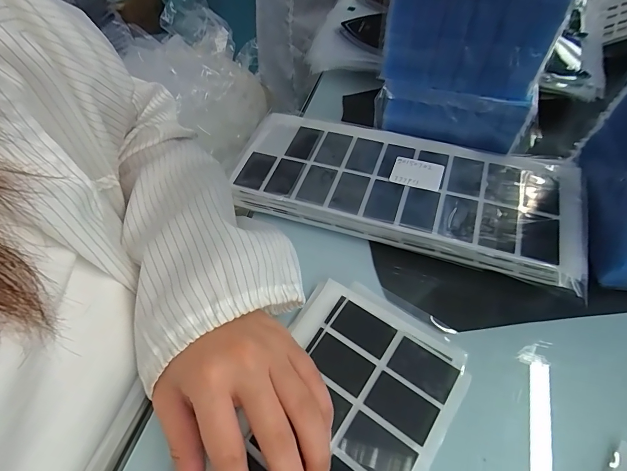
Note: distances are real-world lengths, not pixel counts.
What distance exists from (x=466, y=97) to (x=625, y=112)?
0.111m

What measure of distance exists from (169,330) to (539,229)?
0.260m

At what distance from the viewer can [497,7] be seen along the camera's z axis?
23.1cm

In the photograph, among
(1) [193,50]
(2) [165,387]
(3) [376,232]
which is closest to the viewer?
(2) [165,387]

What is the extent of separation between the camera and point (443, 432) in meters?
0.217

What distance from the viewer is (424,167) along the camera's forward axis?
0.989ft

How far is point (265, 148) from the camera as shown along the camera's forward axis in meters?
0.331

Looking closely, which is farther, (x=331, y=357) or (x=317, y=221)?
(x=317, y=221)

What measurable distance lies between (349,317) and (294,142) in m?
0.170

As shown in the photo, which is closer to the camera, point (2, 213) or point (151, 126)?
point (2, 213)

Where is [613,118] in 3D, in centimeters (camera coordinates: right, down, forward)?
(22.6, -8.8, 27.2)

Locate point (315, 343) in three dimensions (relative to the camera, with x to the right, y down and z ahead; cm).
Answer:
(0.1, 7.5, 25.0)

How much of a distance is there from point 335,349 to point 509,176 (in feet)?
0.642

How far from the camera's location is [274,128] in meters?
0.348

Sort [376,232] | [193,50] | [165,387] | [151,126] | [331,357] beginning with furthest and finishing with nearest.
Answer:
1. [193,50]
2. [151,126]
3. [376,232]
4. [331,357]
5. [165,387]

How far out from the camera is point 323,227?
308mm

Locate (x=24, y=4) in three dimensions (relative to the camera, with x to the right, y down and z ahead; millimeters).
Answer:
(-160, -127, 197)

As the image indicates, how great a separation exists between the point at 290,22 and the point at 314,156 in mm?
718

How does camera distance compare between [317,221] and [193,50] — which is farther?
[193,50]

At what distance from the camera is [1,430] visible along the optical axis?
0.159 m

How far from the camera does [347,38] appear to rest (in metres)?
0.428

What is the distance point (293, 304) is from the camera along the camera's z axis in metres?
0.262

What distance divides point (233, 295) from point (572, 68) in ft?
1.236
